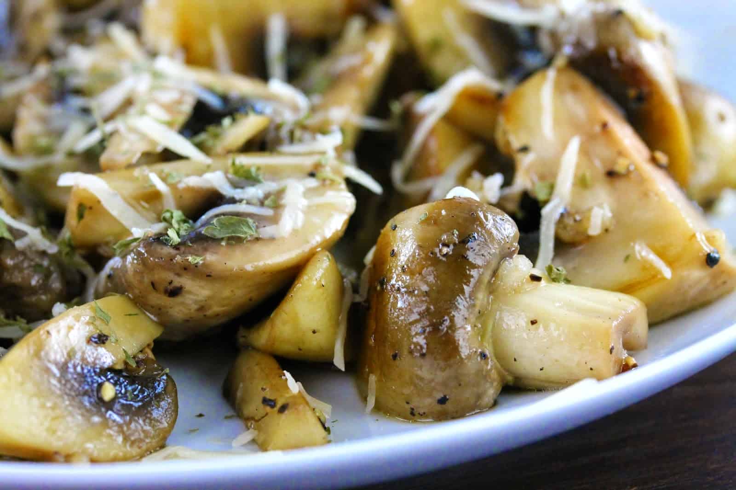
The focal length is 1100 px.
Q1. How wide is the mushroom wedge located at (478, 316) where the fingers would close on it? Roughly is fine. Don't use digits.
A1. Three centimetres.

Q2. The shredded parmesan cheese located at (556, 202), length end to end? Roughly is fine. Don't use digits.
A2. Two centimetres.

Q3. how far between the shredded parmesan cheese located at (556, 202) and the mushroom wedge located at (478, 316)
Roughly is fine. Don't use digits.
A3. Three centimetres.

